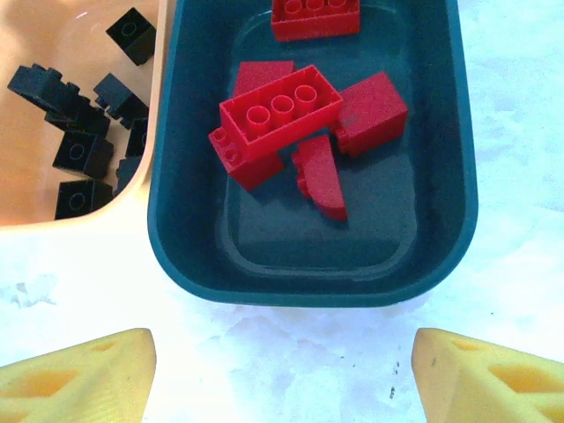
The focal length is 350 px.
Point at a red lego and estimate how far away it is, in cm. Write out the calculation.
Location: (298, 19)
Edges: (271, 21), (359, 21)
Apparent size = 359 − 271 = 88 px
True size ≈ 6.4 cm
Distance = focal length × true size ÷ apparent size = 350 × 6.4 ÷ 88 = 25.5 cm
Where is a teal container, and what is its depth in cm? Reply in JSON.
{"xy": [233, 246], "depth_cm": 23.8}
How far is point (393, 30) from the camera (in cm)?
25.0
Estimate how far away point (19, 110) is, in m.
0.284
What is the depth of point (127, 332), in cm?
8.5
